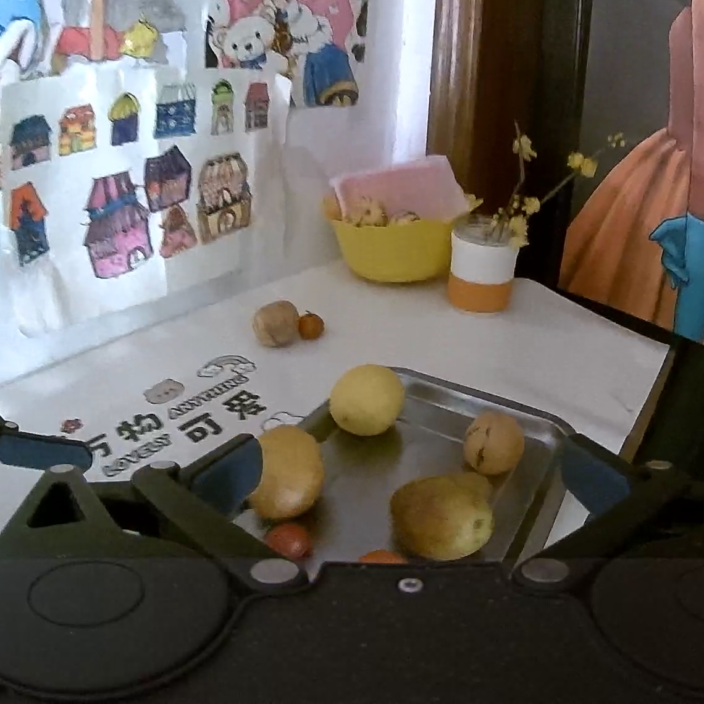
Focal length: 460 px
Measure the width of the tan fruit located at 493,440 from the image. Measure in centimeters.
Answer: 4.3
Measure the width of the oval fruit located at 369,393 from the image. Measure in centimeters.
Answer: 5.5
How far does the tan fruit located at 493,440 lie from the point of view of this shot, in centimeters?
Answer: 31.4
Which of the tray located at 349,523 and the oval fruit located at 369,393 is at the greater distance from the camera?
Answer: oval fruit
